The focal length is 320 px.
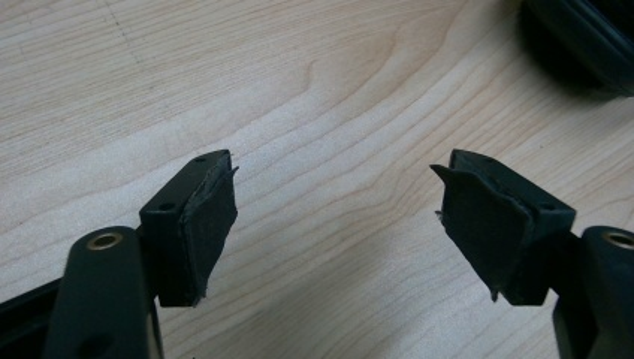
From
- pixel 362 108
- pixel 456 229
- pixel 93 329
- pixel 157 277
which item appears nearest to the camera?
pixel 93 329

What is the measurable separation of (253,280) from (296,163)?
0.160ft

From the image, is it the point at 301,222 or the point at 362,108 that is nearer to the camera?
the point at 301,222

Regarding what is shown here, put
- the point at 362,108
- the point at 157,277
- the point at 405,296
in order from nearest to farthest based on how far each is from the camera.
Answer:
the point at 157,277, the point at 405,296, the point at 362,108

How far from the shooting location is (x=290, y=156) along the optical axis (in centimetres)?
13.5

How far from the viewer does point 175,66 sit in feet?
0.474

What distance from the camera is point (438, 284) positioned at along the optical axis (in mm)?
123

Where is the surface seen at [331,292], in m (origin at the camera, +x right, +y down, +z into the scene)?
(0.006, 0.041, 0.116)

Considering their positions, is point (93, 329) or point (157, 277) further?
point (157, 277)

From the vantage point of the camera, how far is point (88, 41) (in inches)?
5.66

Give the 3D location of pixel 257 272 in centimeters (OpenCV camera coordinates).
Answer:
(-2.1, 3.4, 11.6)

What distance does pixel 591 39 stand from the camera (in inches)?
5.73

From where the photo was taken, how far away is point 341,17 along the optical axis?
171 millimetres

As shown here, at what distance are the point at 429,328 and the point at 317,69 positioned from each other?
0.120m

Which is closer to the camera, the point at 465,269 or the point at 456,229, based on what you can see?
the point at 456,229

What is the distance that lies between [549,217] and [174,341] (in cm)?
11.1

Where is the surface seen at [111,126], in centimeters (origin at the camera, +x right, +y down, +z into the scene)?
(-8.2, -2.1, 13.0)

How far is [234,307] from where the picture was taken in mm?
110

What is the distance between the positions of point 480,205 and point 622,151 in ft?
0.454

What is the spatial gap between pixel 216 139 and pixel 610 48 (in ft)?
0.578

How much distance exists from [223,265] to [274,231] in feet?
0.071

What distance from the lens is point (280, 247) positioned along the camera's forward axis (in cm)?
12.0

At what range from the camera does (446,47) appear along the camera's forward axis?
0.564 feet
